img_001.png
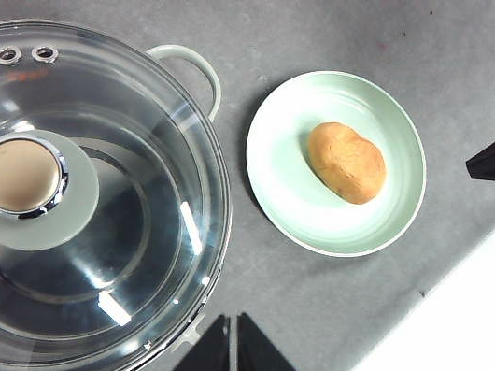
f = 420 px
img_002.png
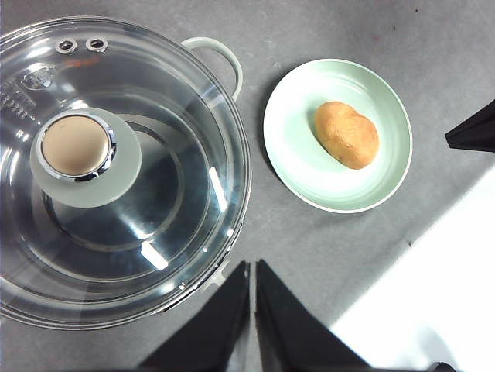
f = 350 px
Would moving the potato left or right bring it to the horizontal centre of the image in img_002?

left

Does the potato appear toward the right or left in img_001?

right

